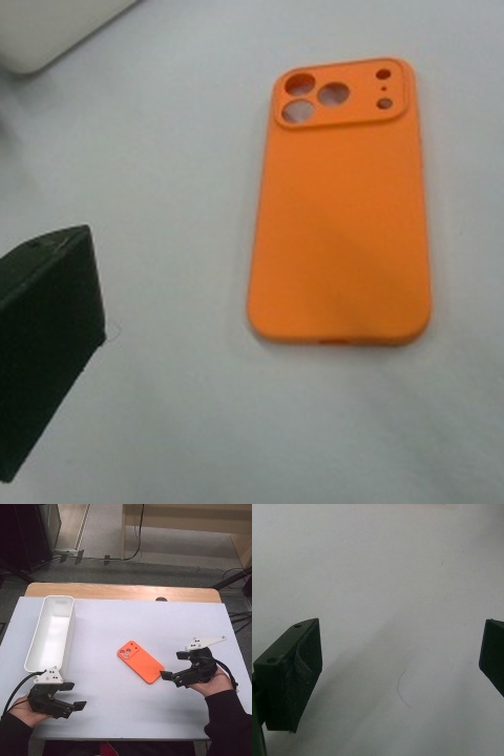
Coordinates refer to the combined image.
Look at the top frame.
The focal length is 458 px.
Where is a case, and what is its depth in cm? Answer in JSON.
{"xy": [341, 210], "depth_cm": 20.4}
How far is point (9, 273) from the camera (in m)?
0.074
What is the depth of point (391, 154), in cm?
21.1
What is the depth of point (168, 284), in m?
0.217
